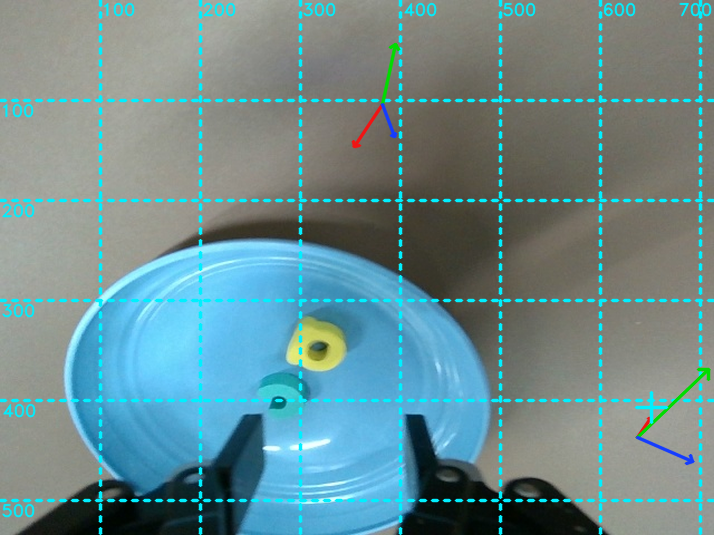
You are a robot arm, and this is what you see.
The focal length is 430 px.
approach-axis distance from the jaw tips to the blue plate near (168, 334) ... 38 mm.
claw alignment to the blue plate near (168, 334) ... Left by 78 mm / up by 30 mm.
